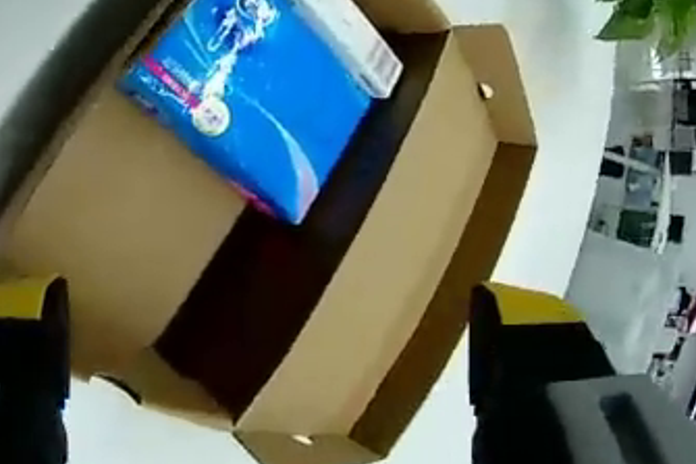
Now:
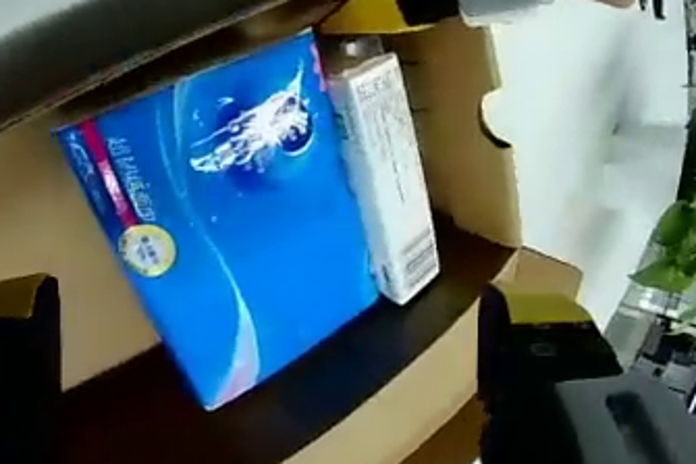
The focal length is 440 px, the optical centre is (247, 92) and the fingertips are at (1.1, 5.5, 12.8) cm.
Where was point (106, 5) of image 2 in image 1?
out of view
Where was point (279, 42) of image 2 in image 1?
out of view
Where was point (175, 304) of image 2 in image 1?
[243, 148]
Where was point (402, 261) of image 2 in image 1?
[371, 65]
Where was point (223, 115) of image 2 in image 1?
[217, 18]
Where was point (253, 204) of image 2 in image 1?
[261, 63]
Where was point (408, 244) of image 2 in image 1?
[370, 53]
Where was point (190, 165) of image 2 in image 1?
[212, 55]
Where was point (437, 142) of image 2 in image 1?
out of view
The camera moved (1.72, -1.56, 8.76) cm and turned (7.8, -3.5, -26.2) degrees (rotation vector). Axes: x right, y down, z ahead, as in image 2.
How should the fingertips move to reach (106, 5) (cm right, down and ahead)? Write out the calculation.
Same point in image 1: out of view, so can't triangulate
Estimated depth ≈ 18.2 cm
Right of the camera ≈ -6.1 cm
Down from the camera ≈ -3.8 cm
From the fingertips = (right, down, depth) - fingertips = (-6.1, -3.8, 18.2) - (1.1, 5.5, 12.8) = (-7.2, -9.3, 5.4) cm
Would the fingertips close on that exact spot? no
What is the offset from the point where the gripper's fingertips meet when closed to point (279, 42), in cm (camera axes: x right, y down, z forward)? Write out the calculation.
Same point in image 1: out of view, so can't triangulate
Estimated depth ≈ 15.1 cm
Right of the camera = (x - centre x) · depth / focal length = (279 - 247) · 15.1 / 440 = 1.1 cm
Down from the camera = (y - centre y) · depth / focal length = (42 - 92) · 15.1 / 440 = -1.7 cm
From the fingertips = (right, down, depth) - fingertips = (1.1, -1.7, 15.1) - (1.1, 5.5, 12.8) = (0.0, -7.2, 2.3) cm
Would the fingertips close on that exact spot? no
